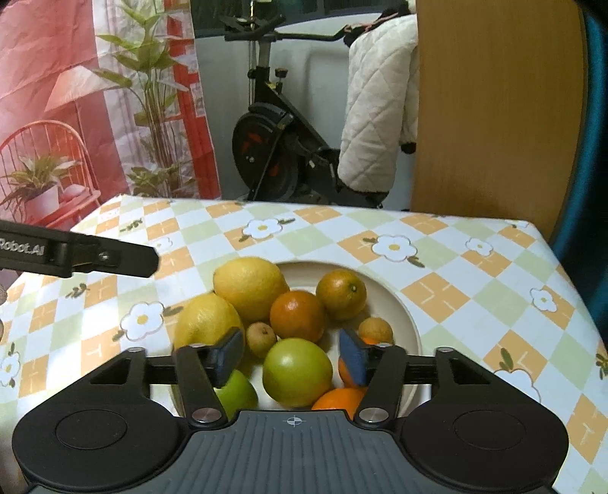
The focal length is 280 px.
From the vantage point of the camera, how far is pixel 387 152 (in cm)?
64.3

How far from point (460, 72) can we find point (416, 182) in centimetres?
24.5

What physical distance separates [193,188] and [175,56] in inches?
21.96

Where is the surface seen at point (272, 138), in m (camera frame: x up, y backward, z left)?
(0.533, -1.108, 0.082)

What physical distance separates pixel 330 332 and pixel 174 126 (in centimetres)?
101.4

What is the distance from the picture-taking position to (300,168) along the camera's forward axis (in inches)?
46.00

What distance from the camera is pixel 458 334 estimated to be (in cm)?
21.6

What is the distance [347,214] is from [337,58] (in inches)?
41.32

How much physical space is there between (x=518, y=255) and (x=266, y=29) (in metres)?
0.89

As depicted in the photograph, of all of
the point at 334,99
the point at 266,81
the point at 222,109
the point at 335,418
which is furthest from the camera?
the point at 222,109

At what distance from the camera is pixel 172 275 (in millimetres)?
325

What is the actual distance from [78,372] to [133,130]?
0.90 metres

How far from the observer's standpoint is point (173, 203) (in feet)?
1.63

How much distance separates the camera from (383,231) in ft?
1.17

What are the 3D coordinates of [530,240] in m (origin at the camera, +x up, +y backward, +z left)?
(0.038, -0.312, -0.358)

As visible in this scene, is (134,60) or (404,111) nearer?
(404,111)

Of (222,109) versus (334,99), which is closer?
(334,99)

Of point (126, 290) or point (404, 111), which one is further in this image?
point (404, 111)

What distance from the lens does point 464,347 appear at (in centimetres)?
20.5

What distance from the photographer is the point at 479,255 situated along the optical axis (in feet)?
0.98

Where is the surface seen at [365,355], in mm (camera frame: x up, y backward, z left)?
(-32, -95, -26)

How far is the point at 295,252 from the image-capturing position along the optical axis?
33.7 cm

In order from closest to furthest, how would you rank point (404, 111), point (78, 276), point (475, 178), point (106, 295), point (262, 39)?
point (106, 295) → point (78, 276) → point (475, 178) → point (404, 111) → point (262, 39)
